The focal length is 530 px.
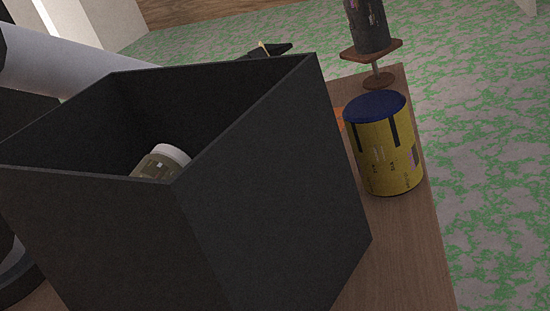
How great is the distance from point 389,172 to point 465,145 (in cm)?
130.0

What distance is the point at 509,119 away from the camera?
185.1 cm

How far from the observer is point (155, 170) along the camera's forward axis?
1.828 feet

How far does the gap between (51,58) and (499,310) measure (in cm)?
106.0

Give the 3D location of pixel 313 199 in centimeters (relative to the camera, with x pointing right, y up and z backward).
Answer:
(3.5, -4.0, -48.0)

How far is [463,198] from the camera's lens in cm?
157.2

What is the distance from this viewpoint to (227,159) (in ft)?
1.271

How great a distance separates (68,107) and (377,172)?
36.1cm

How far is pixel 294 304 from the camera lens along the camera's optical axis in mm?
461

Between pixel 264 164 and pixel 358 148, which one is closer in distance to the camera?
pixel 264 164

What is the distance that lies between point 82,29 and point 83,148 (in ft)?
5.651

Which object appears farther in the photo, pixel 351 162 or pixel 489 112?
pixel 489 112

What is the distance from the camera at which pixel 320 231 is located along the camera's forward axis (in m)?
0.491

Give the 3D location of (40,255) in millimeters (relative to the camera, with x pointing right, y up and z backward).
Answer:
(-248, -106, -565)

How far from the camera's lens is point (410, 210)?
0.600m

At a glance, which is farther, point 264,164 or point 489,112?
point 489,112

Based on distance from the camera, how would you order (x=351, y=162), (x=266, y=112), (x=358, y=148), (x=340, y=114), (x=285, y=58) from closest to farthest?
(x=266, y=112), (x=285, y=58), (x=358, y=148), (x=351, y=162), (x=340, y=114)

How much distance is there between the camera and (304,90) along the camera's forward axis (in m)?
0.462

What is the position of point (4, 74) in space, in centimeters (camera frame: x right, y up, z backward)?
(-33.3, 10.0, -65.6)

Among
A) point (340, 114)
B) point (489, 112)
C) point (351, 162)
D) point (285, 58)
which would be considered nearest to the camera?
point (285, 58)

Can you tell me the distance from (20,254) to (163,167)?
1.012ft

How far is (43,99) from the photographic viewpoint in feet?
3.702

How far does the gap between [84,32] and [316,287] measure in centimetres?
198.7
